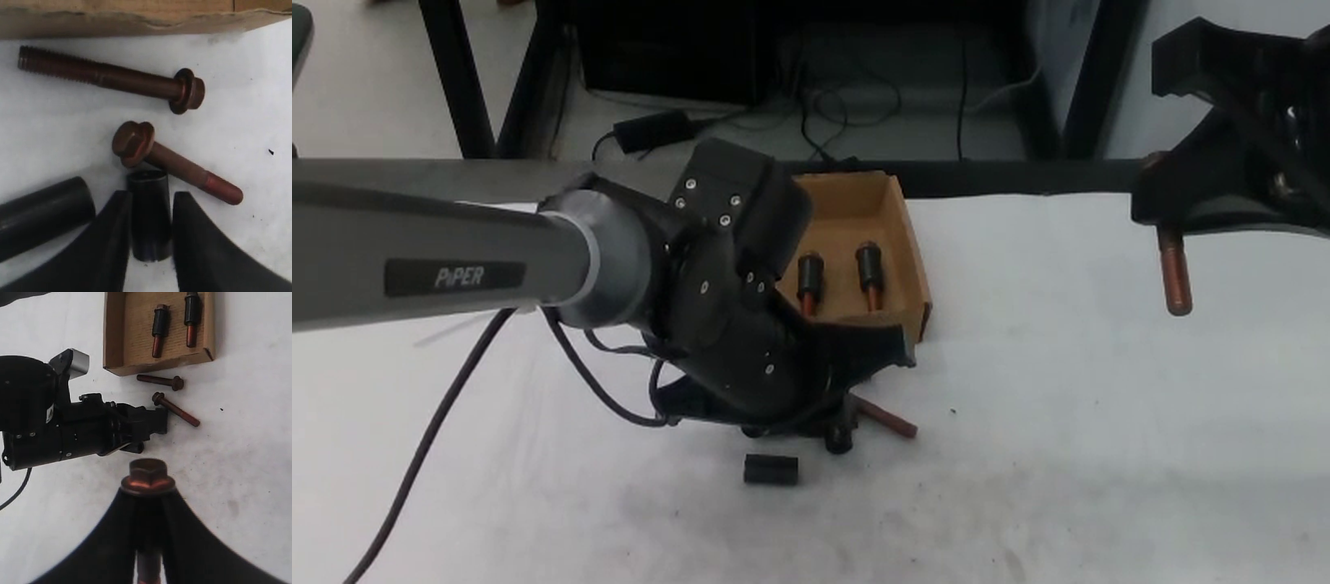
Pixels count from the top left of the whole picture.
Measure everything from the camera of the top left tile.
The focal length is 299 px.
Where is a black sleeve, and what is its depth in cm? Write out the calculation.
Location: (148, 224)
Edge pixels: (146, 170), (154, 260)
Size in the image = sqrt((154 - 146)^2 + (260 - 170)^2) = 90 px
Real size ≈ 3.4 cm
Depth = focal length * real size / size in the image = 299 * 3.4 / 90 = 11.3 cm
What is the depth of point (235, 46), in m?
0.154
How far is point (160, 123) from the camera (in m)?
0.136
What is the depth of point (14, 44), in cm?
10.8
